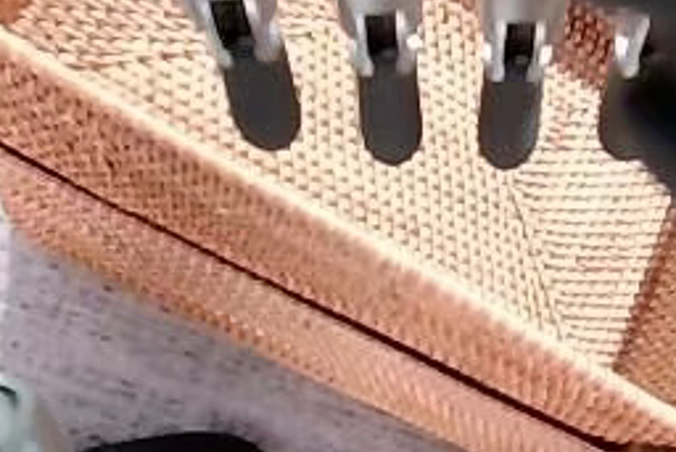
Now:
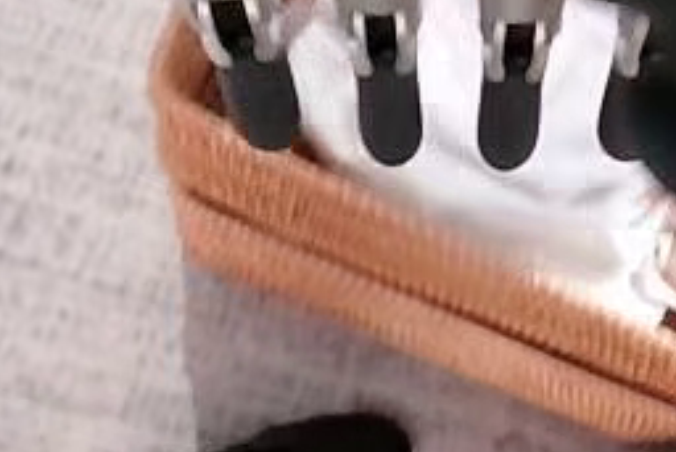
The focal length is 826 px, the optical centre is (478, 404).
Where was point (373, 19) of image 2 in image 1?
on the gripper
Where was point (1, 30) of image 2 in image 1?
out of view
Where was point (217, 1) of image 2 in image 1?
on the gripper
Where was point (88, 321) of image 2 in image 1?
out of view
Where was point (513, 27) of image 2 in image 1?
on the gripper
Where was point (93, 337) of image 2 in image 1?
out of view
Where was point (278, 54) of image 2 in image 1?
on the gripper
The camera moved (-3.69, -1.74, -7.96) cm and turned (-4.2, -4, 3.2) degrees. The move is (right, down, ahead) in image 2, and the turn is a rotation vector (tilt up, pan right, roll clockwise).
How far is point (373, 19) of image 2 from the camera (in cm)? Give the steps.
Same point in image 1: it moves with the camera, so can't triangulate
Depth by eye ≈ 16.5 cm
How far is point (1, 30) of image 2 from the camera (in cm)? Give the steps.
Same point in image 1: out of view, so can't triangulate
Depth by eye ≈ 55.3 cm
